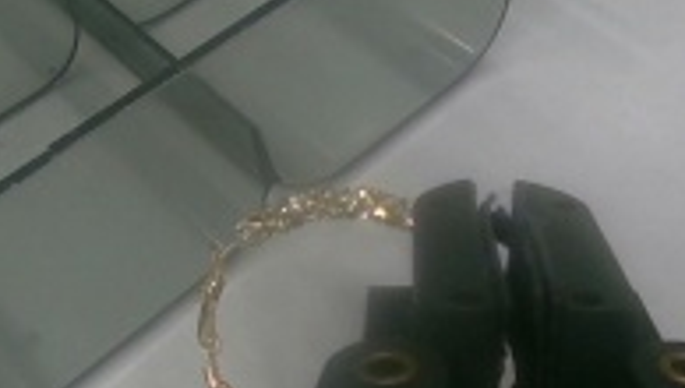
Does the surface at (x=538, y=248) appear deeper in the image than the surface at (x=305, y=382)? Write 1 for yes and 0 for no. 0
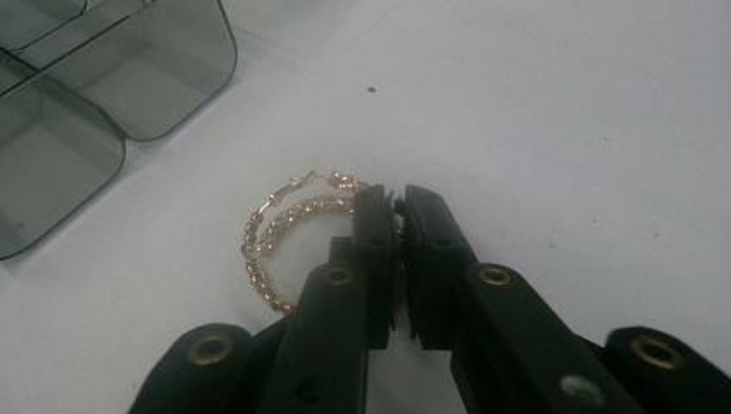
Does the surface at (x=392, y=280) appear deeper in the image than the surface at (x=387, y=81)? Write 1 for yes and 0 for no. 0
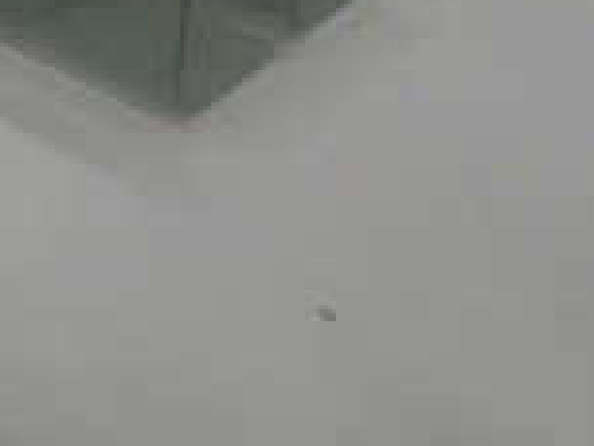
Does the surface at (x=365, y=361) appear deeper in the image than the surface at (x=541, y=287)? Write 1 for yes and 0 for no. 0
